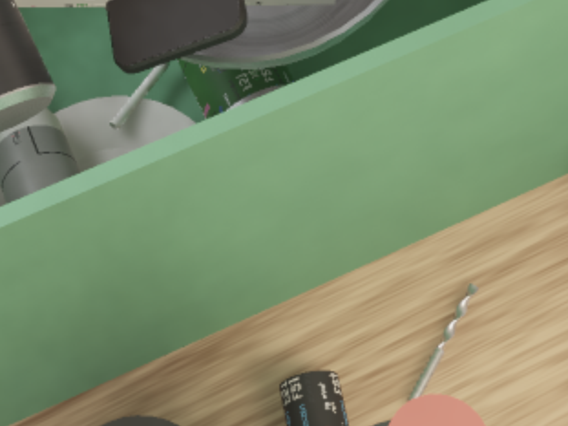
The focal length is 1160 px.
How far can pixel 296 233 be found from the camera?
59.8 centimetres

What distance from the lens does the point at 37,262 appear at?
500 mm

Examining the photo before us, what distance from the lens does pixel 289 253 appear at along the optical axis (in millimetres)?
617

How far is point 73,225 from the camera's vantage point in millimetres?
486

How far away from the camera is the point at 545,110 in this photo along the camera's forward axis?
604 millimetres

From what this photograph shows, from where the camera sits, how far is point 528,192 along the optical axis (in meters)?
0.70

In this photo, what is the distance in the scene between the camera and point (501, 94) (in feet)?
1.85
